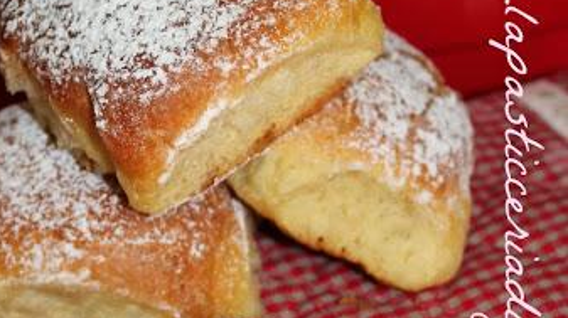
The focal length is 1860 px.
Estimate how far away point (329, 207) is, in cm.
44.5
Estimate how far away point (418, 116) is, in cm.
45.2
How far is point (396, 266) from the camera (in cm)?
44.9
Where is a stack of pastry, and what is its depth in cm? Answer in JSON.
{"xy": [176, 116], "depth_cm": 39.8}
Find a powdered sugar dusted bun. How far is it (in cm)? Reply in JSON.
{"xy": [179, 27], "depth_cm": 40.4}
